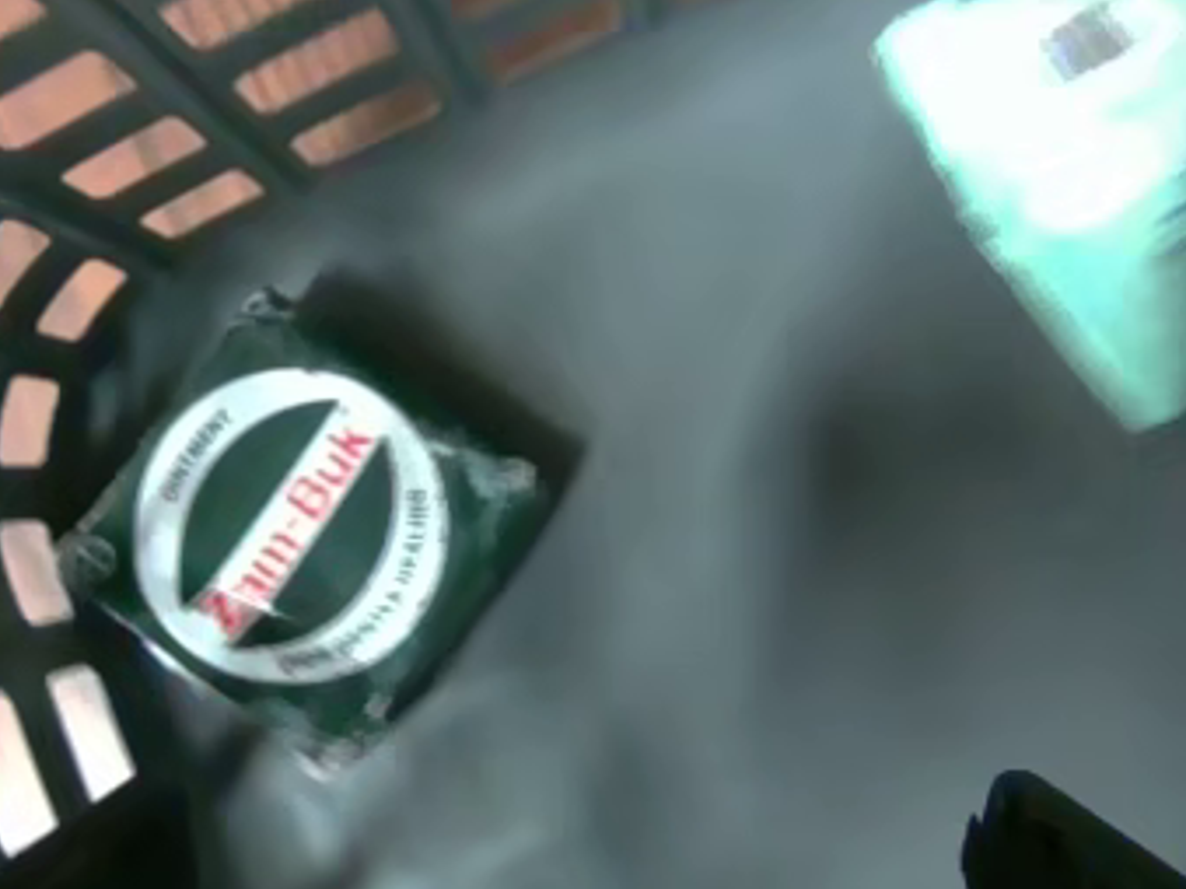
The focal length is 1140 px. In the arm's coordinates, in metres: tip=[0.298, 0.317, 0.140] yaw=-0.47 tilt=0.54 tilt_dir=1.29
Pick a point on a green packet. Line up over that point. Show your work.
Green packet: pixel (309, 526)
Going straight down, the gripper lands at: (635, 668)
Error right in the picture ≈ -0.058 m
Error up in the picture ≈ 0.026 m
Picture right, in the arm's axes = (cos(yaw), sin(yaw)) = (cos(-0.47), sin(-0.47)) = (0.892, -0.453)
Picture up, in the arm's axes = (-sin(yaw), cos(yaw)) = (0.453, 0.892)
Move = error right × picture right + error up × picture up = -0.058 × (0.892, -0.453) + 0.026 × (0.453, 0.892) = (-0.040, 0.049) m
Goal = tip + move = (0.298, 0.317) + (-0.040, 0.049) = (0.258, 0.366) m
Length of the move = √((-0.040)² + 0.049²) = 0.063 m
Already lined up (within 0.02 m)? 0.063 ≥ 0.02, so no
